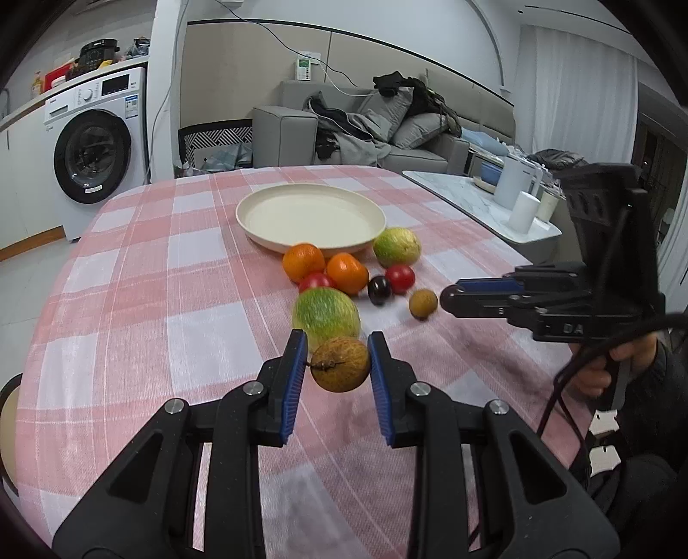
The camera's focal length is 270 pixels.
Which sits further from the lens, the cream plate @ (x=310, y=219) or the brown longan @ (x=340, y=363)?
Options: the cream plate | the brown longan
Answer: the cream plate
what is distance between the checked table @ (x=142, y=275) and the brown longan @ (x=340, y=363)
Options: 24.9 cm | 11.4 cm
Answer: 24.9 cm
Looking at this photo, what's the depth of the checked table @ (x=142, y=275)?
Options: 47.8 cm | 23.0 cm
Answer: 23.0 cm
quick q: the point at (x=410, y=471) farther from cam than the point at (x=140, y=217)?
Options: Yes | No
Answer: No
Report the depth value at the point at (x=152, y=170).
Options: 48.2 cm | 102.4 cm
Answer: 102.4 cm
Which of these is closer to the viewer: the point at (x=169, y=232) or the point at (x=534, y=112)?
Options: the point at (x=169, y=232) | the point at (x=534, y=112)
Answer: the point at (x=169, y=232)
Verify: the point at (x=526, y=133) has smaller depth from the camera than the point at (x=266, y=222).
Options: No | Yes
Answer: No
